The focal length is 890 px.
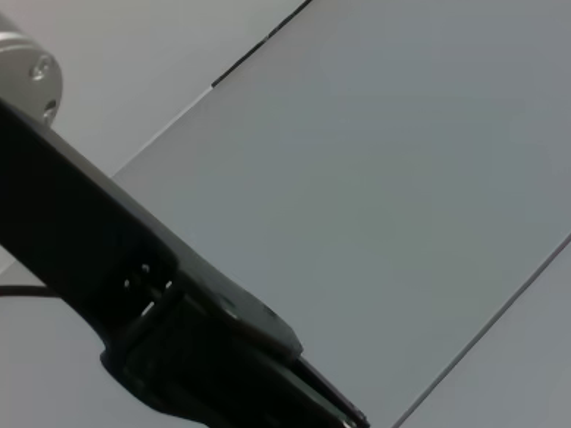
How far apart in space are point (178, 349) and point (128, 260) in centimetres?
2.3

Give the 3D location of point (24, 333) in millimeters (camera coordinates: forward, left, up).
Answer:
(768, 219, -101)

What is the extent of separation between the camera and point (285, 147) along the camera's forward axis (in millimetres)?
790

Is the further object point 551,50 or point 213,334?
point 551,50

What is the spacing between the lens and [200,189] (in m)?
0.798

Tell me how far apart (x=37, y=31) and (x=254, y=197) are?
22.1 centimetres

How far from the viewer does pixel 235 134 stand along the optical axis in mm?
826

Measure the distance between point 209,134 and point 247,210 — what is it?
112 millimetres

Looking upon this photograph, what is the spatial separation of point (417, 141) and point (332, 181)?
0.078 meters

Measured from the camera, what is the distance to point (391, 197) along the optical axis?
708mm

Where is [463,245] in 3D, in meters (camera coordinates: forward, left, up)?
(0.650, -0.131, -0.023)

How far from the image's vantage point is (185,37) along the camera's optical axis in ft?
2.751

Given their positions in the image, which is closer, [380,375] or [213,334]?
[213,334]

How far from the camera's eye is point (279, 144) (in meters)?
0.796

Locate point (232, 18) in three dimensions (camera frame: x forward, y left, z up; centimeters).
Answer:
(86.0, 4.9, 18.6)

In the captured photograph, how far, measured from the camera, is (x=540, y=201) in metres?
0.647

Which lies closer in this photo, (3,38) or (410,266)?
(3,38)

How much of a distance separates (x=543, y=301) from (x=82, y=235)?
1.523ft

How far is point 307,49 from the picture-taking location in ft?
2.822

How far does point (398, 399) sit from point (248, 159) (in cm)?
29.1

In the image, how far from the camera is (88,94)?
2.647 ft
